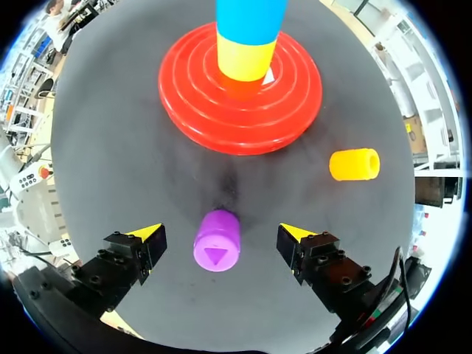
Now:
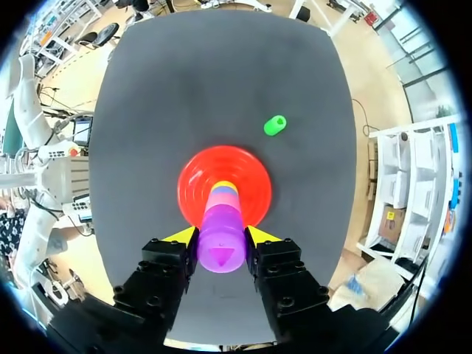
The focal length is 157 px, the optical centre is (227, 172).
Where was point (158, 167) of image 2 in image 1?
[125, 95]
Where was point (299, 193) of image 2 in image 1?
[332, 59]
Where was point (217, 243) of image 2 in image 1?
moved
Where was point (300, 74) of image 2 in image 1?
out of view
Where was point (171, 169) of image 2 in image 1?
[143, 86]
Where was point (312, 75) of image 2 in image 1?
out of view
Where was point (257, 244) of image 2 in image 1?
on the gripper
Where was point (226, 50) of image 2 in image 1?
out of view
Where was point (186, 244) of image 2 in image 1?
on the gripper
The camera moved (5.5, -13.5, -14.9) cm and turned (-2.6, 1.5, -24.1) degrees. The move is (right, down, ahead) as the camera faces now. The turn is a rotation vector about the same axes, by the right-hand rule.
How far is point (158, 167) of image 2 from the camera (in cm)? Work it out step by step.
Same point in image 1: (125, 95)
Lens distortion: too large to triangulate
Depth: about 28.7 cm
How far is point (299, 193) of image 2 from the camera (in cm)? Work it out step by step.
Same point in image 1: (332, 59)
Lens distortion: too large to triangulate
Depth: about 28.7 cm
